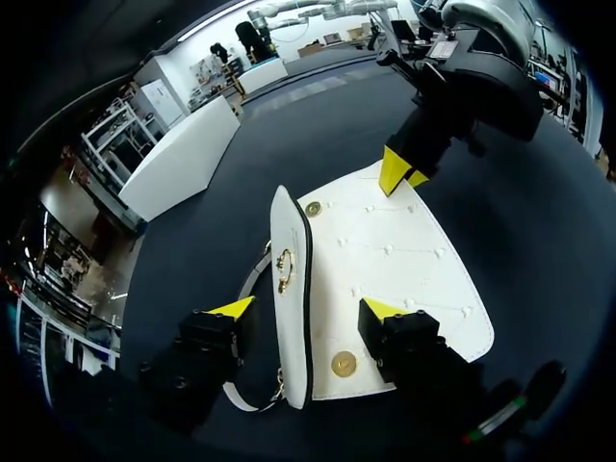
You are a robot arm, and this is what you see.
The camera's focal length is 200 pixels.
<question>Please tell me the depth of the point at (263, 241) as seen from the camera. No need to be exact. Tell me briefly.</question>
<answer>Estimated at 277 mm.</answer>
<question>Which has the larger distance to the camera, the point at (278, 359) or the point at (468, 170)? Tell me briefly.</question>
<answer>The point at (468, 170) is farther.</answer>
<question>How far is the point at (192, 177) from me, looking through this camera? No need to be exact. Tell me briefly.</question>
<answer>It's about 422 mm away.</answer>
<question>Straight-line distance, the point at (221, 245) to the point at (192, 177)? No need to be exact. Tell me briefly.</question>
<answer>I'd say 238 mm.</answer>
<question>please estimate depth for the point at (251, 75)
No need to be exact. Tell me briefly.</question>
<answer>The point at (251, 75) sits about 1111 mm away.</answer>
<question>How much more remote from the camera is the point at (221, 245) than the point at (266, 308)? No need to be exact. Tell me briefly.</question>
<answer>Close to 89 mm.</answer>
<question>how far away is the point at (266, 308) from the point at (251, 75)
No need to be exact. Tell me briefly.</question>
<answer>I'd say 1531 mm.</answer>
